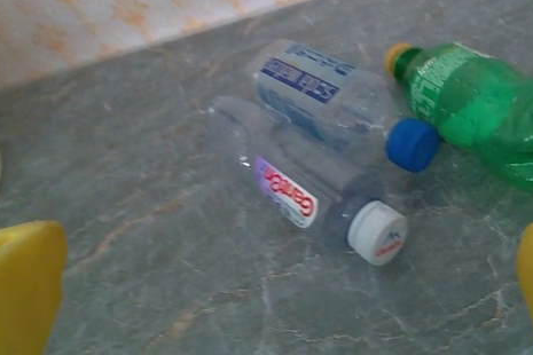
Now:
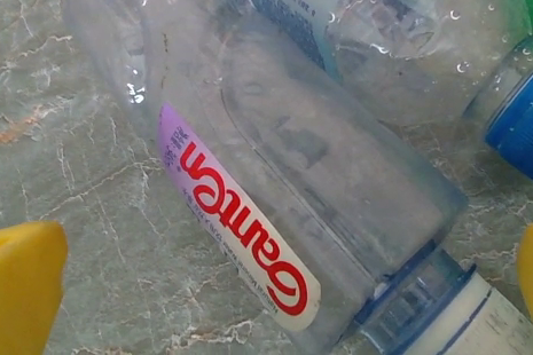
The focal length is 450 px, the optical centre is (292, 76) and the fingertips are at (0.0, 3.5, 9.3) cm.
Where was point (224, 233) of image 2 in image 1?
[283, 197]
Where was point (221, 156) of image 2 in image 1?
[280, 168]
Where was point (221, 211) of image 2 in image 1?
[281, 188]
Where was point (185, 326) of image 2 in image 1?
[268, 272]
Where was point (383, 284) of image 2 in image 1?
[339, 196]
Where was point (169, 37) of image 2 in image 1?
[257, 134]
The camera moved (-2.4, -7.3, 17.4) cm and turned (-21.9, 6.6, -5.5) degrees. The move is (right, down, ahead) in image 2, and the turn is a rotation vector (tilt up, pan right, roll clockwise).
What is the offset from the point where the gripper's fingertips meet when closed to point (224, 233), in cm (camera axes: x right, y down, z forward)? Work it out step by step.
Same point in image 1: (283, 197)
Lens distortion: small
Corrected for the turn = (283, 197) rotated by (21.9, -6.6, 5.5) degrees = (228, 18)
Disparity in y = 18 - 233 = -215 px
Pixels from centre = 18 - 76 = -58 px
Depth = (focal length × move down - pixels from centre × move ahead) / disparity = (450 × (-7.3) - (-58) × 17.4) / (-215) = (-3285 - (-1009.2)) / (-215) = -2275.8 / (-215) = 10.6 cm
Right of the camera = (x - centre x) × depth / focal length = (224 - 292) × 10.6 / 450 = -1.6 cm
Down from the camera = (y - centre y) × depth / focal length = (233 - 76) × 10.6 / 450 = 3.7 cm
From the fingertips = (right, down, depth) - fingertips = (-1.6, 3.7, 10.6) - (0.0, 3.5, 9.3) = (-1.6, 0.2, 1.3) cm
Is that point where the fingertips would close? maybe
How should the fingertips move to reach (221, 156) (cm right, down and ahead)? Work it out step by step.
Same point in image 1: (280, 168)
Lens distortion: small
Corrected for the turn = (280, 168) rotated by (21.9, -6.6, 5.5) degrees = (227, -10)
Disparity in y = -10 - 156 = -166 px
Pixels from centre = -10 - 76 = -86 px
Depth = (focal length × move down - pixels from centre × move ahead) / disparity = (450 × (-7.3) - (-86) × 17.4) / (-166) = (-3285 - (-1496.4)) / (-166) = -1788.6 / (-166) = 10.8 cm
Right of the camera = (x - centre x) × depth / focal length = (221 - 292) × 10.8 / 450 = -1.7 cm
Down from the camera = (y - centre y) × depth / focal length = (156 - 76) × 10.8 / 450 = 1.9 cm
From the fingertips = (right, down, depth) - fingertips = (-1.7, 1.9, 10.8) - (0.0, 3.5, 9.3) = (-1.7, -1.6, 1.5) cm
Is that point where the fingertips would close? no
